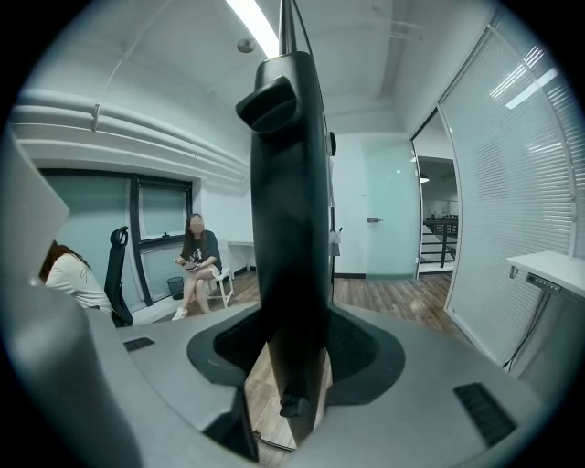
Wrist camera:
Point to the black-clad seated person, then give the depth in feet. (197, 256), 4.9 feet
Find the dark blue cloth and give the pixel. Not in the image
